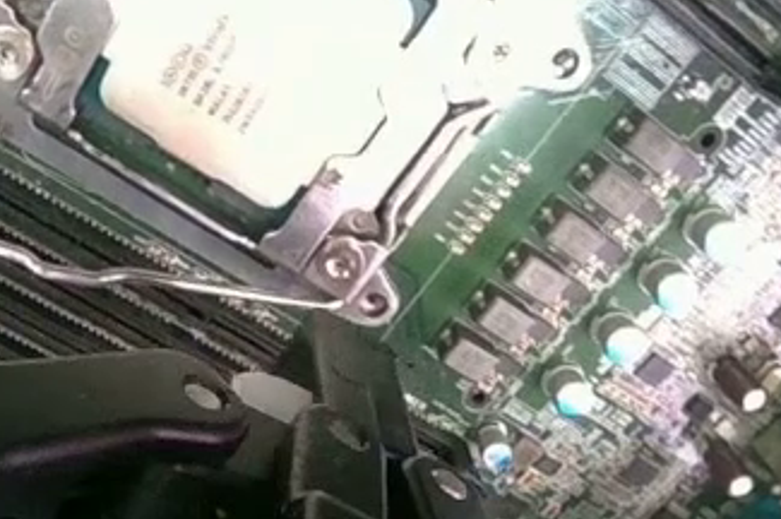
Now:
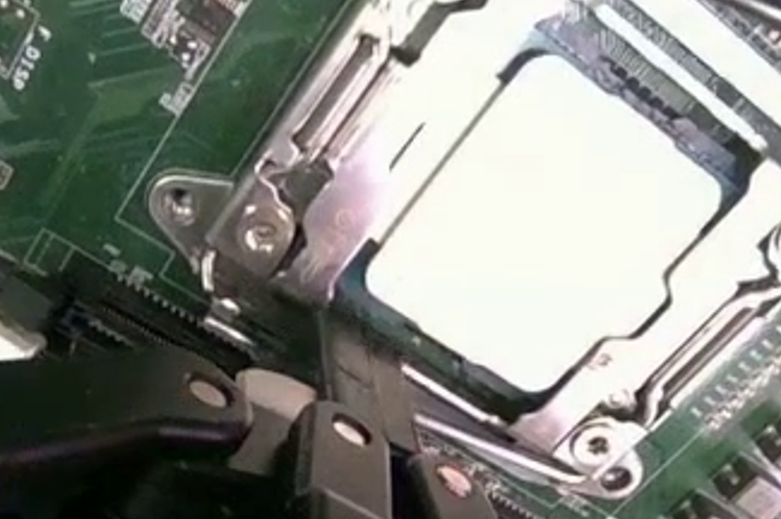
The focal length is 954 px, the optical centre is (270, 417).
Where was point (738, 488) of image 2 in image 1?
[484, 311]
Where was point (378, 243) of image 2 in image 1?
[107, 60]
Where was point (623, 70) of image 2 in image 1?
out of view
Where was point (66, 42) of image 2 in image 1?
out of view
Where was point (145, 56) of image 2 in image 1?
out of view
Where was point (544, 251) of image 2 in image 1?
[259, 66]
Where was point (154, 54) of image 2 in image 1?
out of view
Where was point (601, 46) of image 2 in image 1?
out of view
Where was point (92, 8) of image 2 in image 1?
out of view
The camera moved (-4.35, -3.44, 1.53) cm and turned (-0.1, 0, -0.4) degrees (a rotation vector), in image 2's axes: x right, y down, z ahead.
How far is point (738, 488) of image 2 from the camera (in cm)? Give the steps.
Match in image 1: (484, 311)
Lens distortion: small
Corrected for the turn = (484, 311) rotated by (0.1, 0, 0.4) degrees = (485, 311)
Disparity in x = 485 - 738 = -253 px
Pixels from centre = 485 - 270 = 215 px
Depth = (focal length · move right - pixels from centre · move ahead) / disparity = (954 · (-4.35) - 215 · 1.53) / (-253) = (-4149.9 - 328.95) / (-253) = -4478.85 / (-253) = 17.7 cm
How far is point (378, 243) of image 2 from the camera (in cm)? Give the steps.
Match in image 1: (107, 60)
Lens distortion: small
Corrected for the turn = (107, 60) rotated by (0.1, 0, 0.4) degrees = (109, 57)
Disparity in x = 109 - 378 = -269 px
Pixels from centre = 109 - 270 = -161 px
Depth = (focal length · move right - pixels from centre · move ahead) / disparity = (954 · (-4.35) - (-161) · 1.53) / (-269) = (-4149.9 - (-246.33)) / (-269) = -3903.57 / (-269) = 14.5 cm
